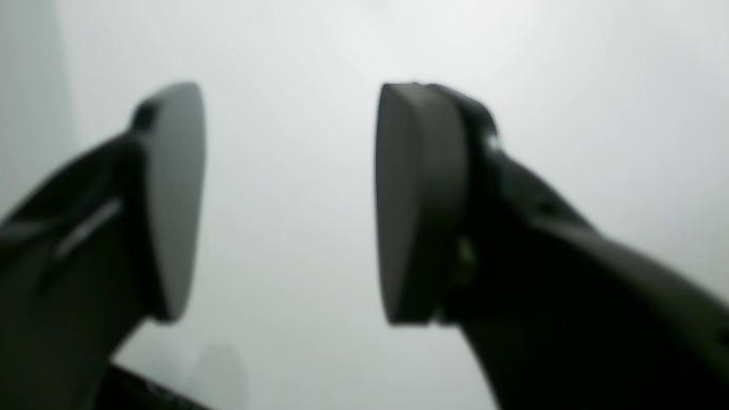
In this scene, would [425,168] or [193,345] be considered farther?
[193,345]

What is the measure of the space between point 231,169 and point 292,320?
60 mm

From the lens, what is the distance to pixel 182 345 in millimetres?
200

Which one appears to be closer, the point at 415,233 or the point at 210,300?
the point at 415,233

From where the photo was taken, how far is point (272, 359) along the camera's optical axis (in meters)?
0.204

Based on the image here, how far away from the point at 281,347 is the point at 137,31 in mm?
133

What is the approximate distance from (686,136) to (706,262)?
4.9 cm

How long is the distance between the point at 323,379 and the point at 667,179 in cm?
15.2

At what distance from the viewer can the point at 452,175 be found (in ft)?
0.295

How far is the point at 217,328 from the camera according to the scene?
20.3cm

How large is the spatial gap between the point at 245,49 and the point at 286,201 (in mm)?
63

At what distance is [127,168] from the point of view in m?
0.085

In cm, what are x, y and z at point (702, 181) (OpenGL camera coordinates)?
(12.9, 1.0, -23.5)

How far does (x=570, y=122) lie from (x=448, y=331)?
0.309ft

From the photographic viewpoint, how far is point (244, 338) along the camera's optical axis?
204 mm

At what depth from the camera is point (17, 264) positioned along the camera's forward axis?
65 millimetres

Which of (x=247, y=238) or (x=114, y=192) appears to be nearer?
(x=114, y=192)

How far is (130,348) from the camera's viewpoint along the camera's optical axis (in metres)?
0.197

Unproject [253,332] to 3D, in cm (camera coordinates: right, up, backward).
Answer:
(-4.0, -4.5, -20.4)

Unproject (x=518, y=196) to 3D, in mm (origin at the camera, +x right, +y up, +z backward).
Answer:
(22, 2, -88)

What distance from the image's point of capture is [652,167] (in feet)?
0.766
